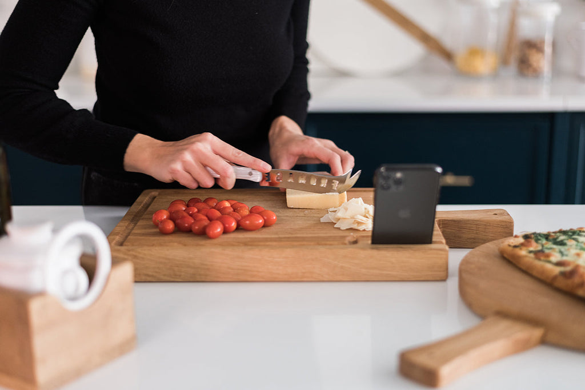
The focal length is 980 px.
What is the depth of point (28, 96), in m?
1.40
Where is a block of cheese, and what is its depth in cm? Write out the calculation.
Location: (314, 199)
Endpoints: (287, 198), (347, 200)
Span in pixels = √((347 - 287)² + (200 - 198)²) = 60 px
True span ≈ 8.6 cm
Depth = focal length × true span / span in pixels = 980 × 8.6 / 60 = 140.5 cm
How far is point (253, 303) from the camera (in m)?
1.18
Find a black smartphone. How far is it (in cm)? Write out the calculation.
Location: (405, 202)
Endpoints: (395, 243), (415, 164)
Span in pixels = √((415 - 395)² + (243 - 164)²) = 81 px
True span ≈ 10.1 cm
Depth = focal length × true span / span in pixels = 980 × 10.1 / 81 = 122.2 cm
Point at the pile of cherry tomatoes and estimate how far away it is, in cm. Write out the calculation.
Location: (211, 216)
Endpoints: (152, 217), (275, 216)
Span in pixels = √((275 - 152)² + (217 - 216)²) = 123 px
True span ≈ 16.4 cm
Depth = focal length × true span / span in pixels = 980 × 16.4 / 123 = 130.7 cm
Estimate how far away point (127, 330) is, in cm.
105.9
